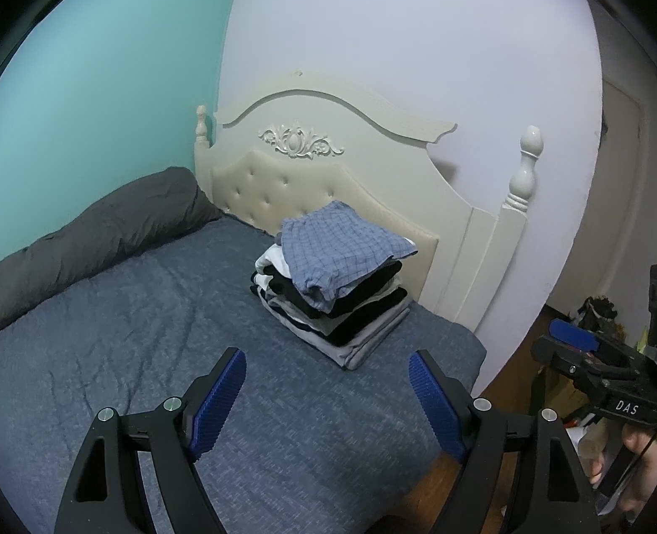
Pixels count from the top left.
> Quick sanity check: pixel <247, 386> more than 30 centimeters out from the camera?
yes
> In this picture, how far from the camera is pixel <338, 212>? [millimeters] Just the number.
569
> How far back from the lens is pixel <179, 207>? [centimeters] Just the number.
91.5
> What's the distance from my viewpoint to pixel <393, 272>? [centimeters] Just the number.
52.2
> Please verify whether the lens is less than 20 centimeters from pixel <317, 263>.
no
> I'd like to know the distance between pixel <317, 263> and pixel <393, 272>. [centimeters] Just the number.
20.4
